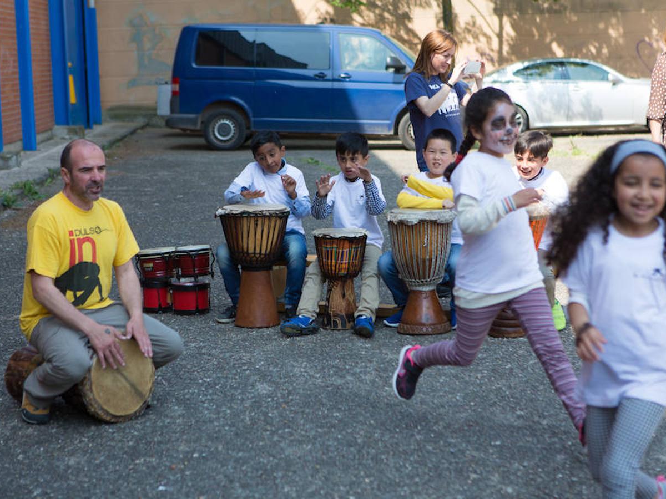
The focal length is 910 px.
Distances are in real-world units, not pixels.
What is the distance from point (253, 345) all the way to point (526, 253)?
6.41ft

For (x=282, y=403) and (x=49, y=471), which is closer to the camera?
(x=49, y=471)

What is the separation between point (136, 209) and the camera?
9.44 metres

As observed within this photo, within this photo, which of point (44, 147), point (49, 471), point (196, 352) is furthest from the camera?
point (44, 147)

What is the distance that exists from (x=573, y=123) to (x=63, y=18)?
9.23 metres

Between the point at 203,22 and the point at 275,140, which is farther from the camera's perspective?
the point at 203,22

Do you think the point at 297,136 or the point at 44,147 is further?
the point at 297,136

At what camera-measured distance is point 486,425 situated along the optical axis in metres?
3.89

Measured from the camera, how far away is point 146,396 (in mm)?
3996

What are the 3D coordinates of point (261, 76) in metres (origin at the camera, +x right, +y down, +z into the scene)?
(-1.14, -2.75, 14.38)

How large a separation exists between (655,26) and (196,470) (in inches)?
696

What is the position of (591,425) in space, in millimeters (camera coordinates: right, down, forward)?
(838, 570, 2925)

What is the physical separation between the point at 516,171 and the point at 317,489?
2795 millimetres

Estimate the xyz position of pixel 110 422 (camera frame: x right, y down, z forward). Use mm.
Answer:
(-959, 744, 3911)

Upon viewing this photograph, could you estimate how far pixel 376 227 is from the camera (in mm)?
5693

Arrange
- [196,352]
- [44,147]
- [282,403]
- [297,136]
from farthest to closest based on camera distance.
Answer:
[297,136] → [44,147] → [196,352] → [282,403]

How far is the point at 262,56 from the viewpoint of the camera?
47.1 ft

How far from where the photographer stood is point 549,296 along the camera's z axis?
5279 mm

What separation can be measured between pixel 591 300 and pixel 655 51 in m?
17.4

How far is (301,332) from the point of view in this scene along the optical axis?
526 centimetres

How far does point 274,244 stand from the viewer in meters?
5.43

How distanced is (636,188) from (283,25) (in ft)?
40.0

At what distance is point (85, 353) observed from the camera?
3.83 m
